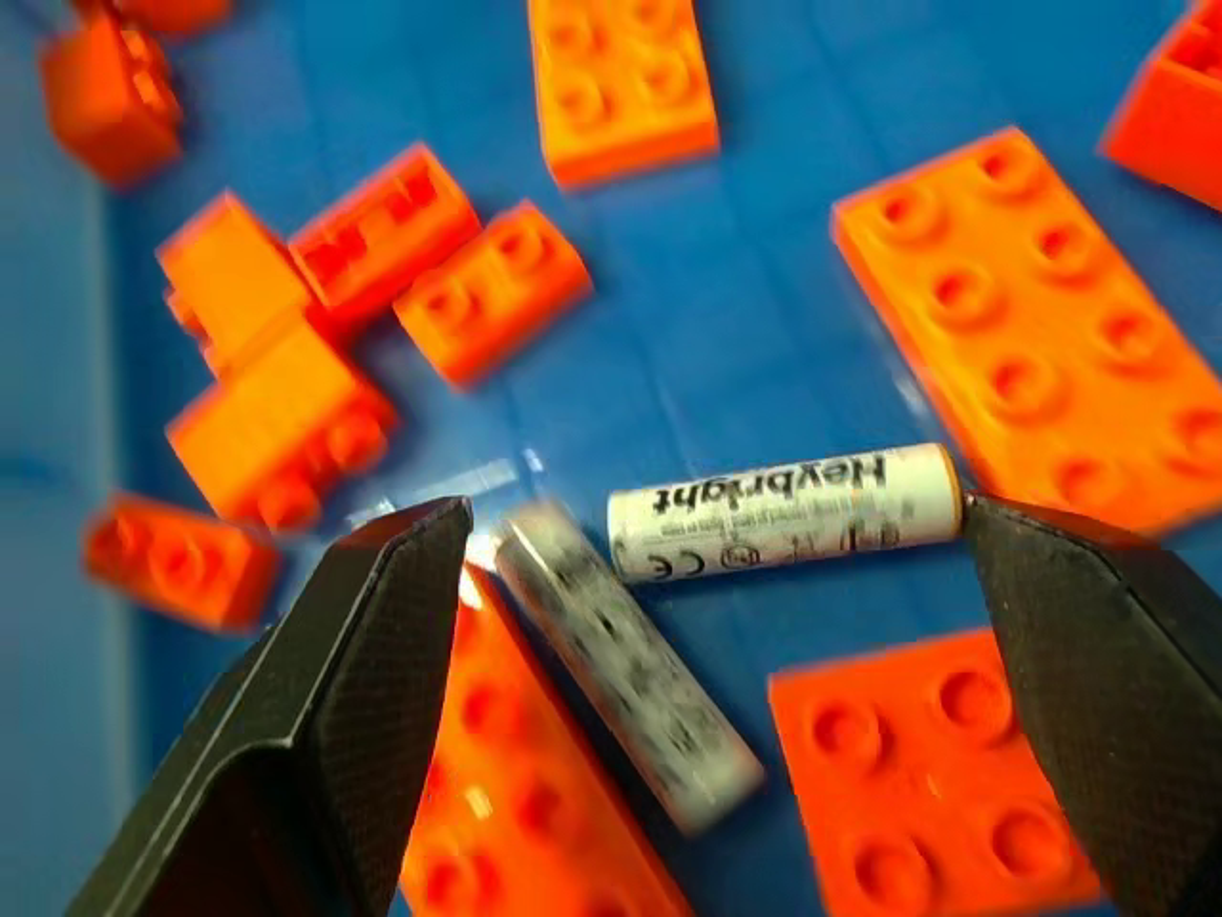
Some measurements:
> Would cropping away the right half of the photo leave the orange block at (1079, 405) in it?
a) no
b) yes
a
> Which side edge, right or left, could the orange block at (1079, 405) reach with the shorter sideways trip?
a) right
b) left
a
